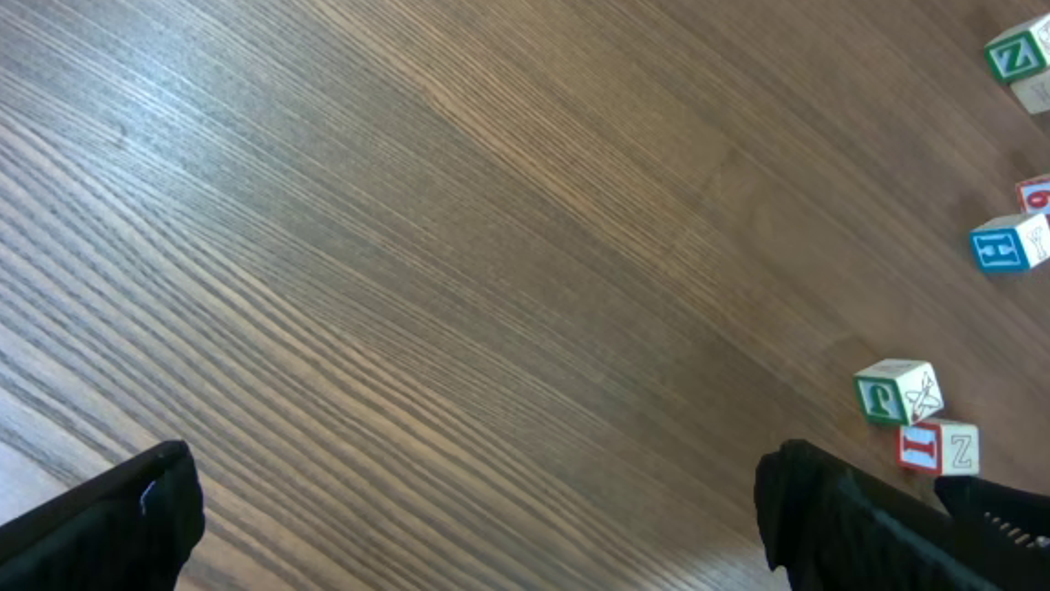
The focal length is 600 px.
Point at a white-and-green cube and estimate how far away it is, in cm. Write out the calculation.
Pixel: (1028, 48)
Edges: (1015, 26), (1038, 72)
Span in pixels = sqrt((1038 - 1015)^2 + (72 - 26)^2) = 51 px
Real span ≈ 3.6 cm
Distance from the camera = focal length * real span / span in pixels = 600 * 3.6 / 51 = 42.4 cm
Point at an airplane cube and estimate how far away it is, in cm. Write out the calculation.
Pixel: (899, 392)
Edges: (888, 359), (909, 423)
Span in pixels = sqrt((909 - 888)^2 + (423 - 359)^2) = 67 px
Real span ≈ 4.0 cm
Distance from the camera = focal length * real span / span in pixels = 600 * 4.0 / 67 = 35.8 cm
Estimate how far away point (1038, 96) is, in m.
0.430
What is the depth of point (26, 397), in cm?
24.6
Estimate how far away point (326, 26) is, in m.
0.298
